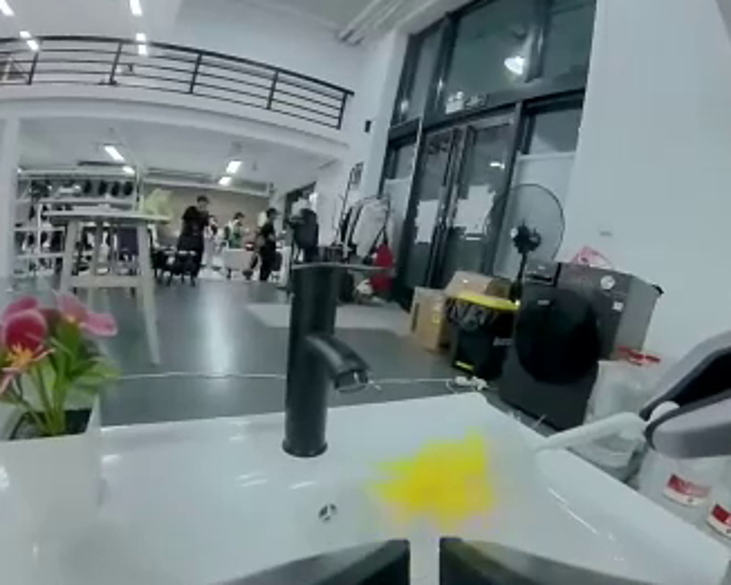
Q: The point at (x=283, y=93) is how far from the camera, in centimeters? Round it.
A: It's roughly 533cm from the lens.
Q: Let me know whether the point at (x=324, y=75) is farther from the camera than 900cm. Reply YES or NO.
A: NO
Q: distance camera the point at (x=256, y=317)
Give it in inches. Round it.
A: Around 126in.
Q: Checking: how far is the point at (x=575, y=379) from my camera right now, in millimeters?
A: 1435mm from the camera.
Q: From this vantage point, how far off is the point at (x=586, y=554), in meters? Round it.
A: 0.19m, roughly.
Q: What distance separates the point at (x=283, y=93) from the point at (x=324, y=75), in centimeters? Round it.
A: Estimated: 78cm.
